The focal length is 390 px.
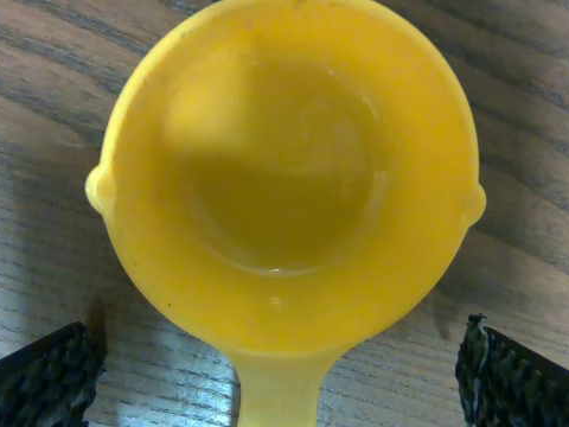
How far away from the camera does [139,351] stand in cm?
9.9

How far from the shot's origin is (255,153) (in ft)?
0.301

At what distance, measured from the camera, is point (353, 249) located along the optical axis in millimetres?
94

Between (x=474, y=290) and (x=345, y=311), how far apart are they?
0.048 metres

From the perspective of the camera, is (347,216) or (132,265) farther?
(347,216)

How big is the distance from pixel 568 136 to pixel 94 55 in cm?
12.6

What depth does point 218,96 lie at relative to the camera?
0.287 feet

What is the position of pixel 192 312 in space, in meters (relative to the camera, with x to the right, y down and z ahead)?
(-0.018, 0.020, 0.076)

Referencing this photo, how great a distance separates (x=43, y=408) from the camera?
7.9 cm

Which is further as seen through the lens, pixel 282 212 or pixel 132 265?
pixel 282 212

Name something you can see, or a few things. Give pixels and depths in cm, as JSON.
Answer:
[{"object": "yellow scoop", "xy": [285, 178], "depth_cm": 9.4}]

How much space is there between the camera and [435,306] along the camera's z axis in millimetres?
109

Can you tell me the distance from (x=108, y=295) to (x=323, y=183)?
2.39 inches

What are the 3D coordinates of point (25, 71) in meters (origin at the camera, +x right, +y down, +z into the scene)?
(-0.059, -0.033, 0.087)

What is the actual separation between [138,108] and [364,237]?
0.058 meters

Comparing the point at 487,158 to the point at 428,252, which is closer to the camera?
the point at 428,252

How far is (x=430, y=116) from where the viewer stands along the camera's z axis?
8.0 centimetres

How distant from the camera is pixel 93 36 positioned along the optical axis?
0.088m
